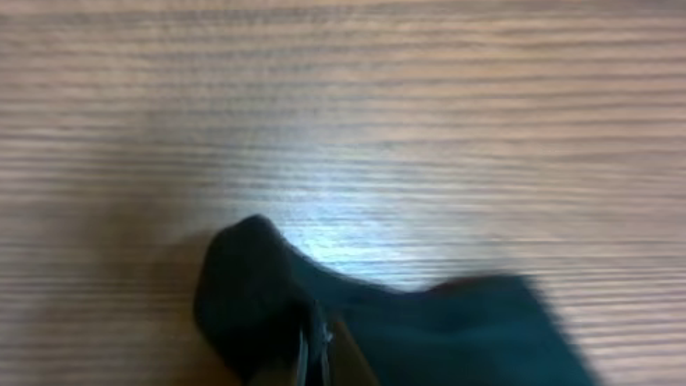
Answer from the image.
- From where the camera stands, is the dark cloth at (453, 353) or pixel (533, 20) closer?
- the dark cloth at (453, 353)
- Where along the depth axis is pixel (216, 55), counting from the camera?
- 161 millimeters
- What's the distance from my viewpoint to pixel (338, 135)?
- 167 millimeters
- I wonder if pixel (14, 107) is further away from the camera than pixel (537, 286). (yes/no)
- no
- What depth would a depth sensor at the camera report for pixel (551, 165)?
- 186 millimeters
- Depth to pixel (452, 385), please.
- 162 millimeters
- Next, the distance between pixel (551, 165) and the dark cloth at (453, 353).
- 84 millimeters
